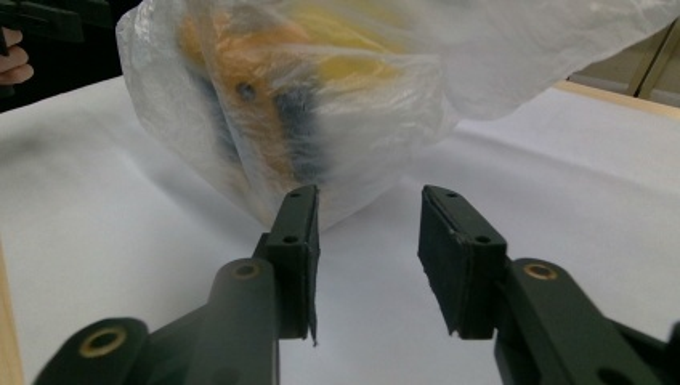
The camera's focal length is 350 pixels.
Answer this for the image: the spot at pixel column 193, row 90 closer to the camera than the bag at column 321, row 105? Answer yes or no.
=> No.
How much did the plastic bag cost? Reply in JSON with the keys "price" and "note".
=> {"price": null, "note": "The photo can't show what the bag cost."}
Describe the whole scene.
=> A translucent plastic bag with orange, yellow and dark things inside hangs down over a white surface with wooden edging. Two black gripper fingers reach in from the bottom of the view, open and with nothing between them. Part of a person's hand shows at the left edge, near some dark equipment.
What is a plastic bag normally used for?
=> It is used for holding and carrying things.
